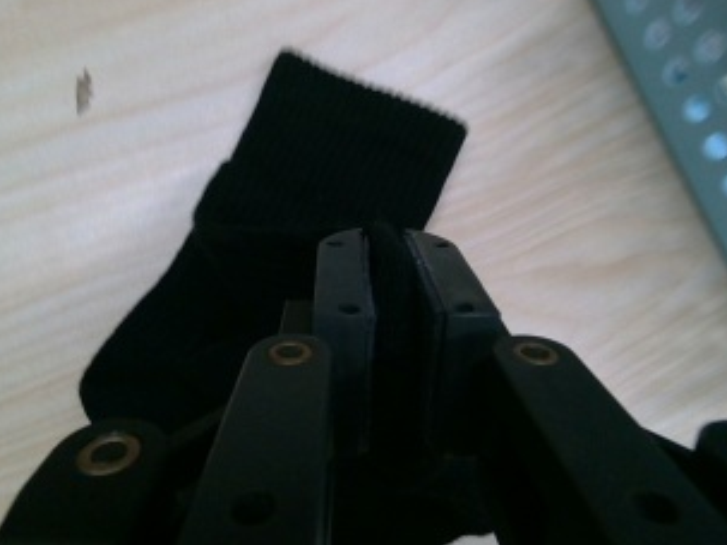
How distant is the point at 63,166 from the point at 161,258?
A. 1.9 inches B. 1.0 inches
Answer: A
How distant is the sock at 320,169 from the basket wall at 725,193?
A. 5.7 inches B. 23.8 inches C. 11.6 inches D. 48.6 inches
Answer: A
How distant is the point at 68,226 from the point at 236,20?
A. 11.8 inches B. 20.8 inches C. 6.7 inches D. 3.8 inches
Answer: D
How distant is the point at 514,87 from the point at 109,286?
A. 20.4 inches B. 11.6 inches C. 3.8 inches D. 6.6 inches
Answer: D
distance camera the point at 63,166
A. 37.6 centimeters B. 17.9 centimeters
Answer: B
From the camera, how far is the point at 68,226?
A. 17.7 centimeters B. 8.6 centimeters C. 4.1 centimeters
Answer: A
